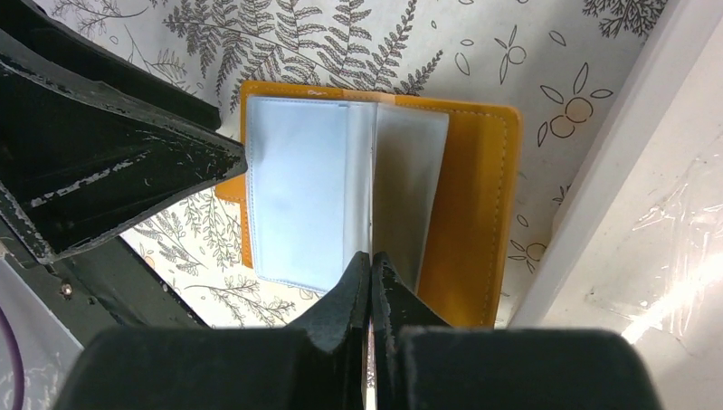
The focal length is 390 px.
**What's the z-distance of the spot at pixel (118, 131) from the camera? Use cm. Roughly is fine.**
15 centimetres

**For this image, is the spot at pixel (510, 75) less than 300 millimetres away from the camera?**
yes

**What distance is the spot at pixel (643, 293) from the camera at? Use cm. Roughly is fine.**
14 centimetres

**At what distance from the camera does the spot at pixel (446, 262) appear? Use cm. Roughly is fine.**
17 centimetres

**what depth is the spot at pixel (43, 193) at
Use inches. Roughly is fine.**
5 inches

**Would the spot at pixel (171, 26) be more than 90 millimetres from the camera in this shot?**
yes

